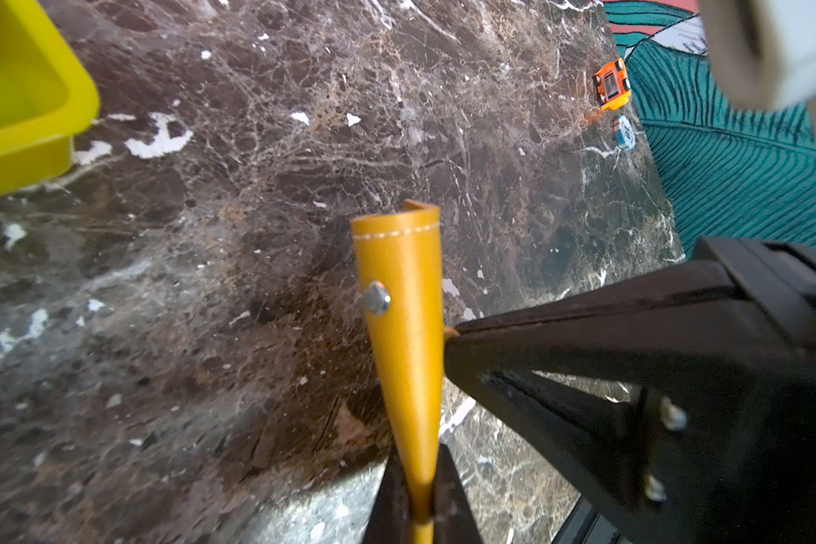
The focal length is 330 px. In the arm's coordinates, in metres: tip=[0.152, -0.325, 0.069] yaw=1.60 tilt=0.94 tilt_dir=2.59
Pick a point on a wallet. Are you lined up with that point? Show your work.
Wallet: pixel (405, 345)
Going straight down, the gripper lands at: (329, 435)
Offset right in the picture ≈ -0.022 m (measured in the arm's xy plane; from this camera angle, the point appears right of the landing spot)
Offset up in the picture ≈ 0.029 m
Picture right, in the arm's axes = (cos(yaw), sin(yaw)) = (cos(1.60), sin(1.60)) = (-0.029, 1.000)
Picture up, in the arm's axes = (-sin(yaw), cos(yaw)) = (-1.000, -0.029)
Move = offset right × picture right + offset up × picture up = -0.022 × (-0.029, 1.000) + 0.029 × (-1.000, -0.029) = (-0.028, -0.023) m
Target = tip + move = (0.152, -0.325) + (-0.028, -0.023) = (0.124, -0.348) m
Length of the move = √((-0.028)² + (-0.023)²) = 0.036 m
Lined up (within 0.02 m)? 0.036 ≥ 0.02, so no
